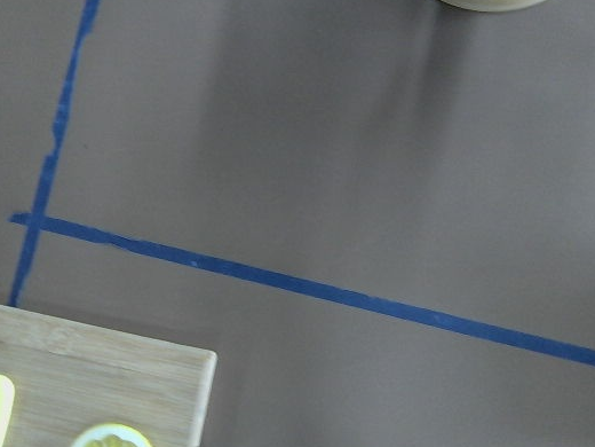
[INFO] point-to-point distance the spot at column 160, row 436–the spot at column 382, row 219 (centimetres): 19.8
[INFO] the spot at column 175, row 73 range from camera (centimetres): 35.1
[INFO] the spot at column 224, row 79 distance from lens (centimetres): 35.0
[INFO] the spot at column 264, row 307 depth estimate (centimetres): 35.2
